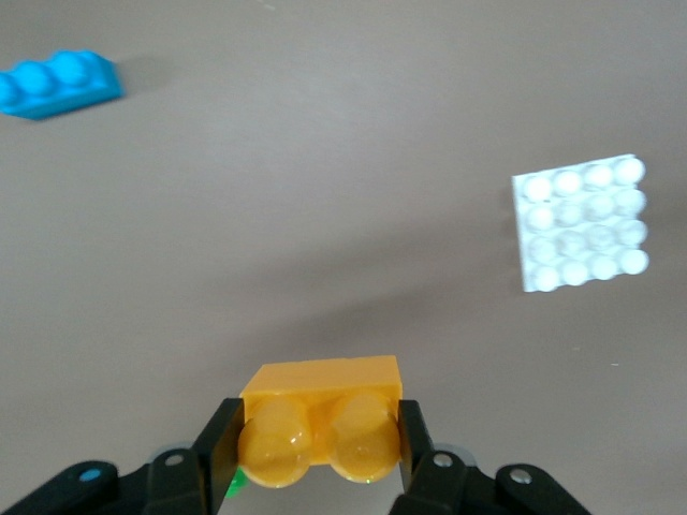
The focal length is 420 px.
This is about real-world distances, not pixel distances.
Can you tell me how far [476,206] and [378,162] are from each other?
0.371 feet

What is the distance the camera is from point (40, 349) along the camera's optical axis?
44.9cm

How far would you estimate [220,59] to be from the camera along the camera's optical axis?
39.6 cm

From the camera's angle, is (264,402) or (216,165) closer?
(264,402)

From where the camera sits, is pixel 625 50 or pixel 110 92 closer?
pixel 110 92

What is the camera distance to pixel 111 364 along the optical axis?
45.5cm

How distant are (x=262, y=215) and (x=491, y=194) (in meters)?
0.24

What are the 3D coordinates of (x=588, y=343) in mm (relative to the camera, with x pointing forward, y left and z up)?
(475, -278, -94)

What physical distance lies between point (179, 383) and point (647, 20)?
2.002 feet

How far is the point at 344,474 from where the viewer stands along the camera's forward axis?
5.78 inches

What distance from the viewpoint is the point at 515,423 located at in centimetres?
49.2

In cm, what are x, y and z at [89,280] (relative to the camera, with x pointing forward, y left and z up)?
(43.5, 27.1, -1.9)

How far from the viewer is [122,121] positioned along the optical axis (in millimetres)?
404

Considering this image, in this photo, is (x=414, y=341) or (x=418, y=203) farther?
(x=414, y=341)

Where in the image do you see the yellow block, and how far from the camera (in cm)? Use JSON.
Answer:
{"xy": [320, 422], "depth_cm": 15.6}

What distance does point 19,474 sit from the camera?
0.48 m

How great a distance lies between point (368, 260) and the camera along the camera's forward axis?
1.453 feet

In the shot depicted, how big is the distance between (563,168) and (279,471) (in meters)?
0.41

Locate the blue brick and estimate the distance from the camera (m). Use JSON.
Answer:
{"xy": [57, 87], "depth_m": 0.354}

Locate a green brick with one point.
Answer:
[233, 488]
